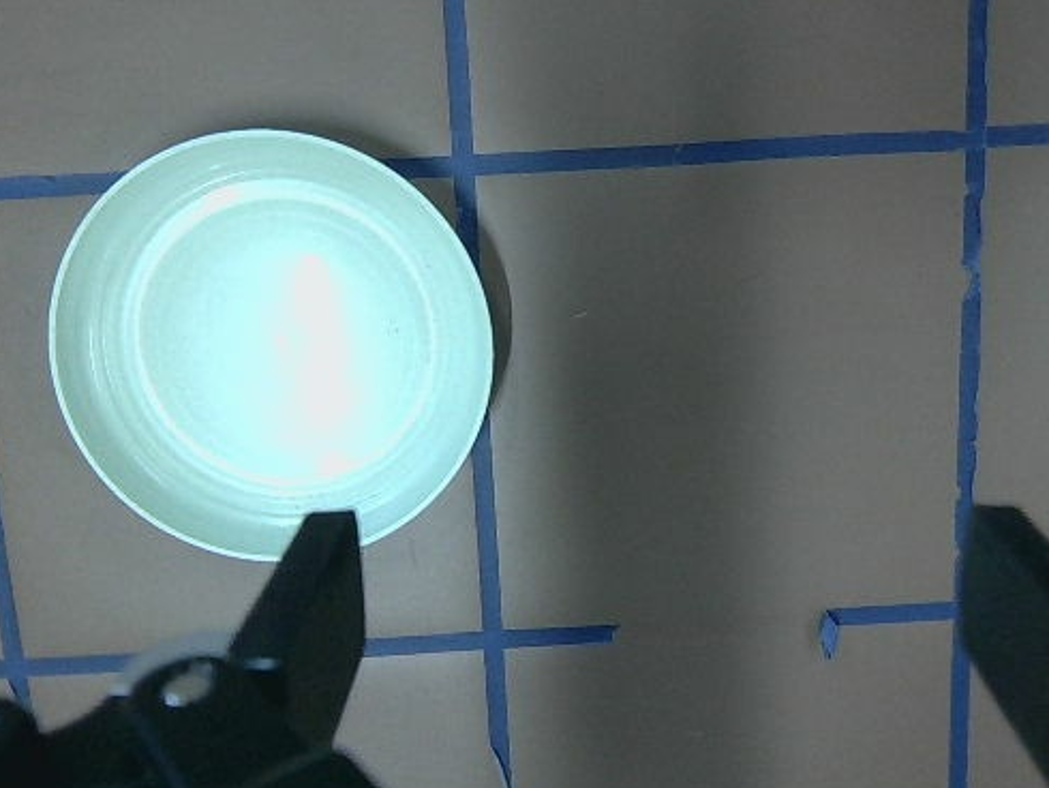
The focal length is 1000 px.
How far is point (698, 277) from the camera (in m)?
0.472
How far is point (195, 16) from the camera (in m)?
0.441
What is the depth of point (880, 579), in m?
0.506
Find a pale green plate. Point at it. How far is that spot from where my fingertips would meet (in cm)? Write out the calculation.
Where the fingertips would meet: at (658, 540), depth ≈ 15.9 cm
Pale green plate: at (272, 339), depth ≈ 46.5 cm
Ahead = object depth - fingertip depth = 46.5 - 15.9 = 30.6 cm
Right of the fingertips ≈ -15.7 cm
Down from the fingertips ≈ -1.9 cm
Total distance = sqrt(ahead^2 + right^2 + down^2) = sqrt(30.6^2 + (-15.7)^2 + (-1.9)^2) = 34.4 cm
